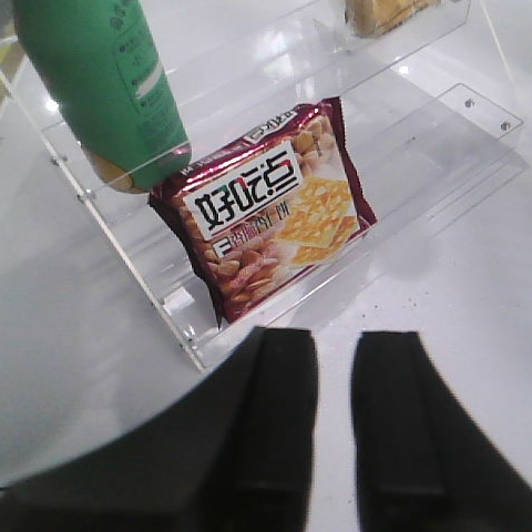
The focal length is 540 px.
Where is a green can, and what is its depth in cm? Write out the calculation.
Pixel: (91, 50)
Opposite edges: (58, 103), (162, 65)
Size in pixels = sqrt((162 - 58)^2 + (103 - 65)^2) = 111 px
True size ≈ 6.1 cm
Depth = focal length * true size / size in pixels = 540 * 6.1 / 111 = 29.7 cm
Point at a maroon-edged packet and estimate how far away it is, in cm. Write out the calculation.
Pixel: (264, 211)
Opposite edges: (189, 255), (352, 162)
Size in pixels = sqrt((352 - 189)^2 + (255 - 162)^2) = 188 px
True size ≈ 13.5 cm
Depth = focal length * true size / size in pixels = 540 * 13.5 / 188 = 38.8 cm
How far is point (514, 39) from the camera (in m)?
0.617
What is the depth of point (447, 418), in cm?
8.6
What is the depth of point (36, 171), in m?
0.528
